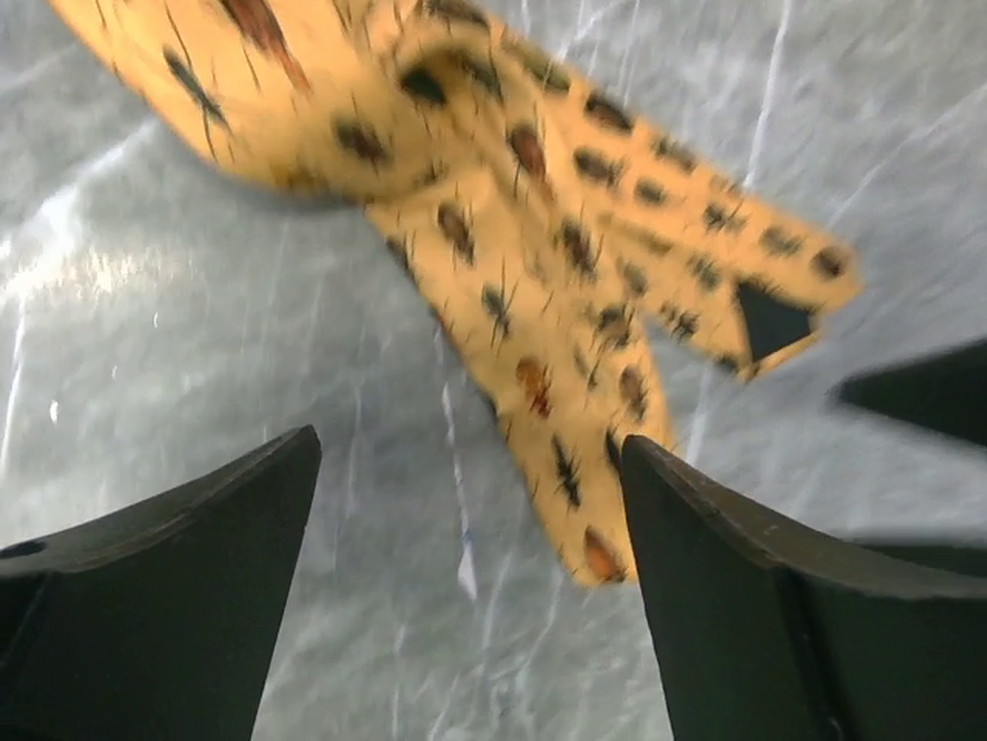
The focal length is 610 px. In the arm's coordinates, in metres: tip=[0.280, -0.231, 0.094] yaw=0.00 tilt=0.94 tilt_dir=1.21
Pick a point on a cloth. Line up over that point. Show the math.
Cloth: at (552, 223)
Going straight down, the gripper lands at: (382, 418)
Error right in the image ≈ 0.058 m
Error up in the image ≈ 0.073 m
Image right, in the arm's axes = (cos(yaw), sin(yaw)) = (cos(0.00), sin(0.00)) = (1.000, 0.000)
Image up, in the arm's axes = (-sin(yaw), cos(yaw)) = (0.000, 1.000)
Move = error right × image right + error up × image up = 0.058 × (1.000, 0.000) + 0.073 × (0.000, 1.000) = (0.058, 0.073) m
New position = tip + move = (0.280, -0.231) + (0.058, 0.073) = (0.338, -0.158) m
Distance to move = √(0.058² + 0.073²) = 0.093 m
Lined up already (within 0.02 m)? 0.093 ≥ 0.02, so no
